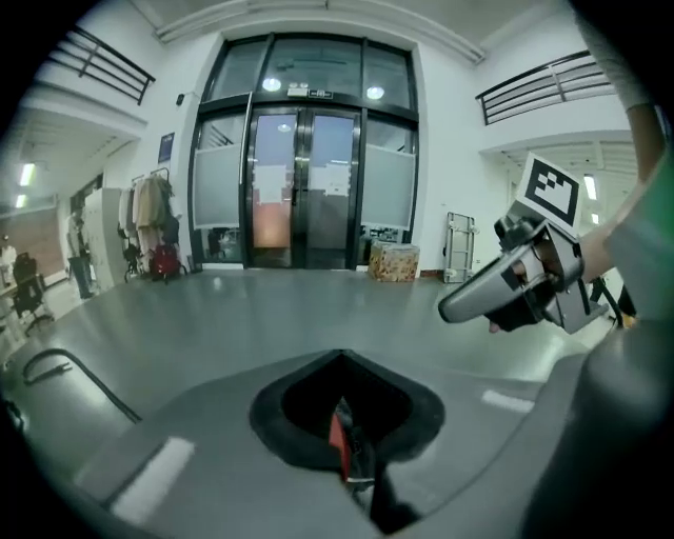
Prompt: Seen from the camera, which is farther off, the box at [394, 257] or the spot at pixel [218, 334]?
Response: The box at [394, 257] lies farther out.

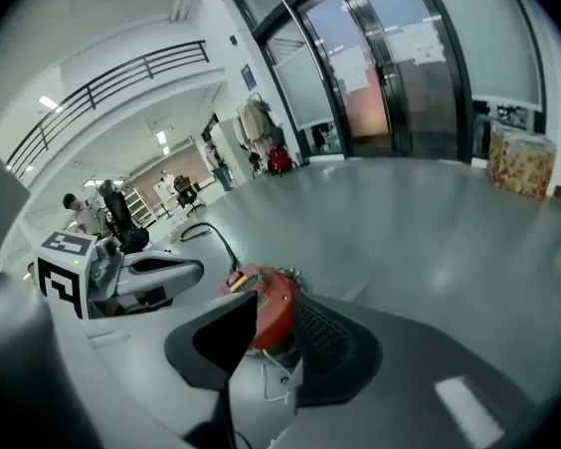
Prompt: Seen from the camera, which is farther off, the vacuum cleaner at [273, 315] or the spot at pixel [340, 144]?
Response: The spot at pixel [340, 144] lies farther out.

